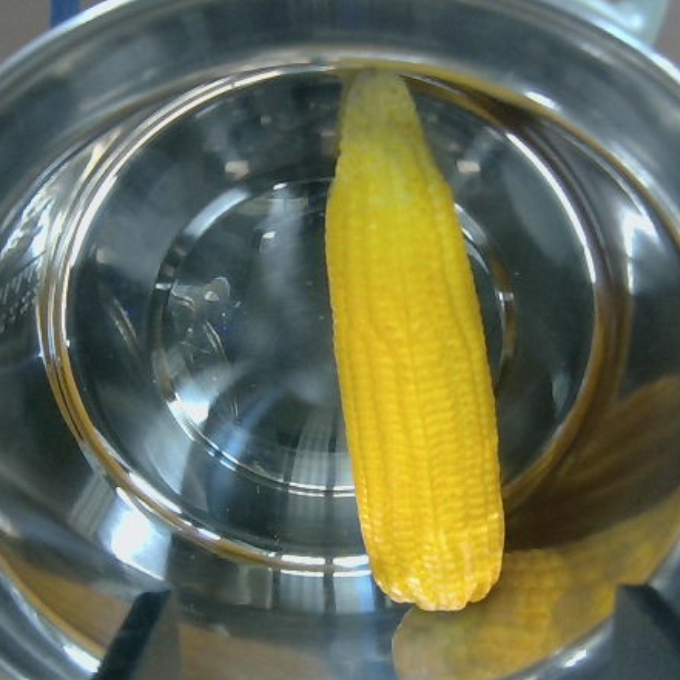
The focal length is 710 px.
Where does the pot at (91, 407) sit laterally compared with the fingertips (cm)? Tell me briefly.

About 10.0 centimetres left.

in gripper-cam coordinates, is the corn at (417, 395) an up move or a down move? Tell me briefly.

Nudge it up.

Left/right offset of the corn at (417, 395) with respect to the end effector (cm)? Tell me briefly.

Should be 1.3 centimetres right.

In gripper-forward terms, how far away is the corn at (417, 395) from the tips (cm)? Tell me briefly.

Approx. 6.2 centimetres.

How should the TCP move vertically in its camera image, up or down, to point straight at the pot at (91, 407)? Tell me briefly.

Go up.

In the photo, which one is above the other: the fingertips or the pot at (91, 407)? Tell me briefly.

The pot at (91, 407) appears above the fingertips in the photo.

